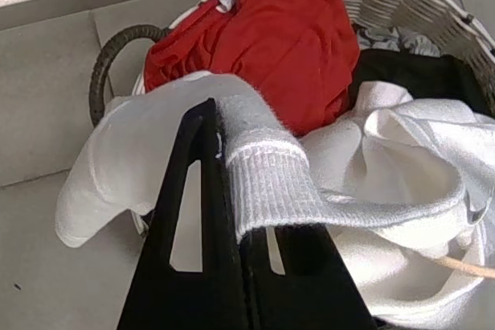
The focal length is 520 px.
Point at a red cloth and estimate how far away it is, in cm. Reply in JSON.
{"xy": [282, 42], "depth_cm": 45.2}
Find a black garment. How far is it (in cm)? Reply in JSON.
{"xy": [431, 76], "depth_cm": 50.2}
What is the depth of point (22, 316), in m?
0.730
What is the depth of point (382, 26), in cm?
56.0
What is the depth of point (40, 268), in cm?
74.8
